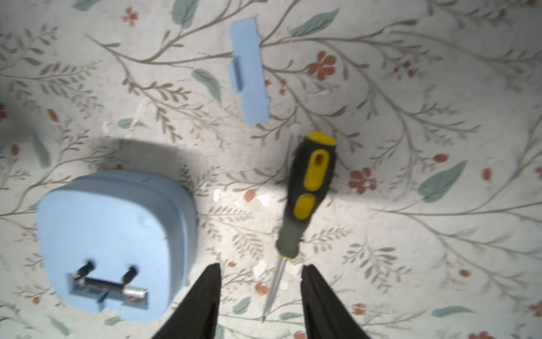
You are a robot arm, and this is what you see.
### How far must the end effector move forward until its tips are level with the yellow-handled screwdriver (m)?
approx. 0.04 m

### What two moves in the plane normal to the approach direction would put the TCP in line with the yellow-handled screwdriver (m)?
right: 0.03 m and up: 0.04 m

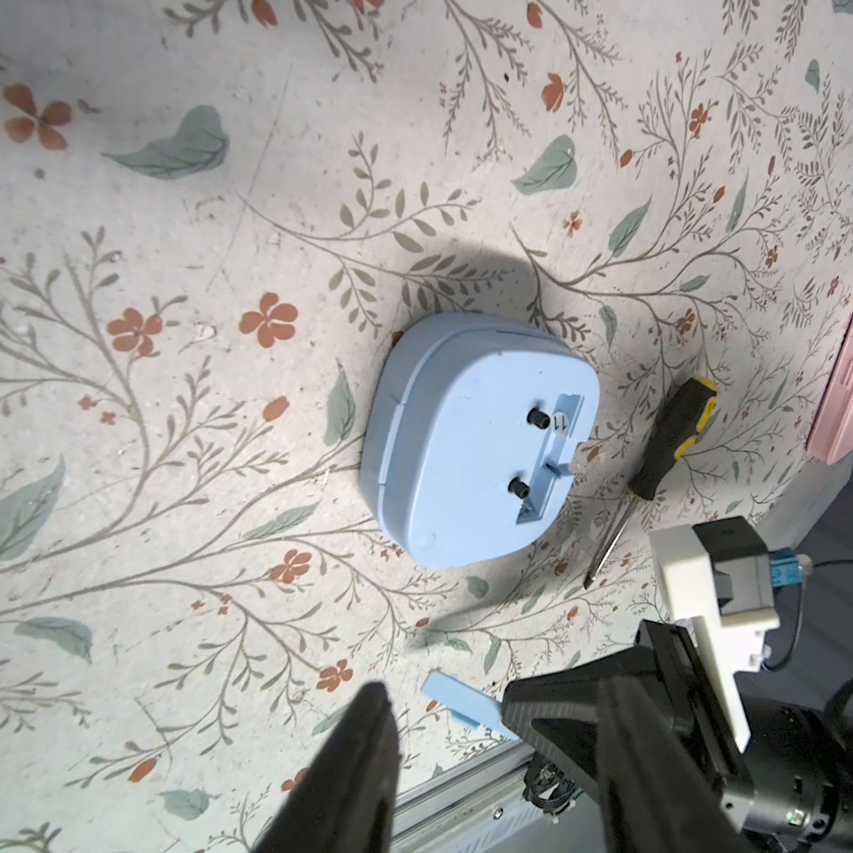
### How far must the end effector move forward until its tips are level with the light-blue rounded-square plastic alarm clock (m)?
approx. 0.10 m

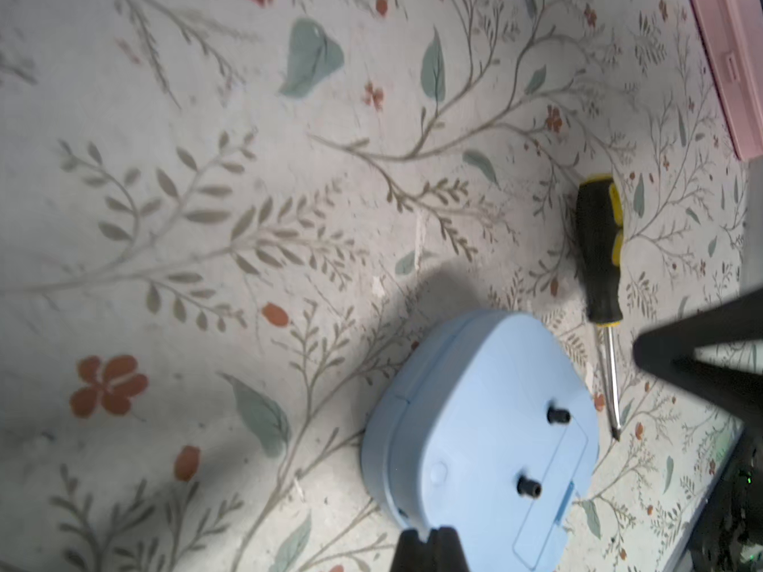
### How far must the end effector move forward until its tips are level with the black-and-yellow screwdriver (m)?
approx. 0.16 m

